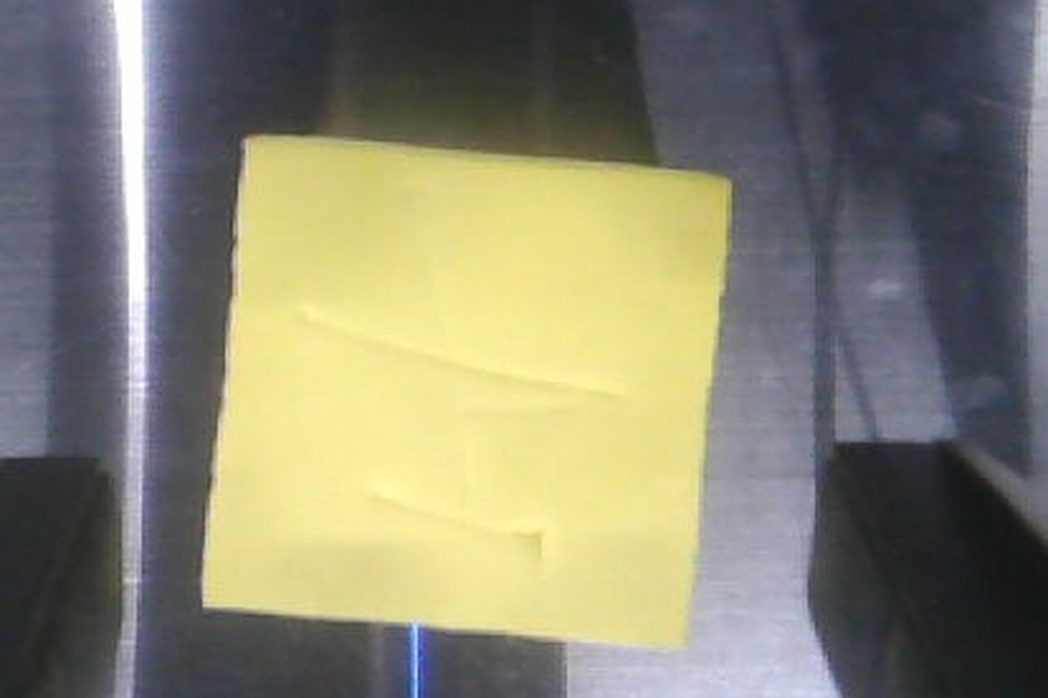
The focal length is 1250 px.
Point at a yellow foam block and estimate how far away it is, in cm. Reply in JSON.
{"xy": [461, 431], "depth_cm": 14.8}
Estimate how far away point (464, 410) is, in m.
0.148
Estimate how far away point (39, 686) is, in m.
0.087
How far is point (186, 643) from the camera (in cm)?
22.1
